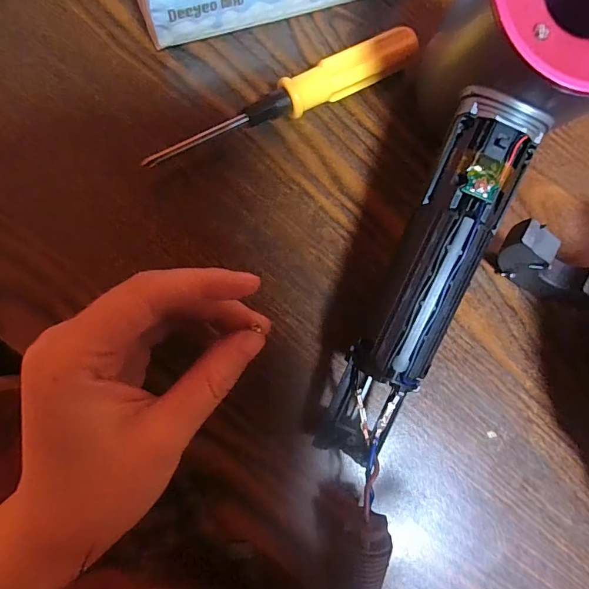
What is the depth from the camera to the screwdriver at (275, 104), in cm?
21.3
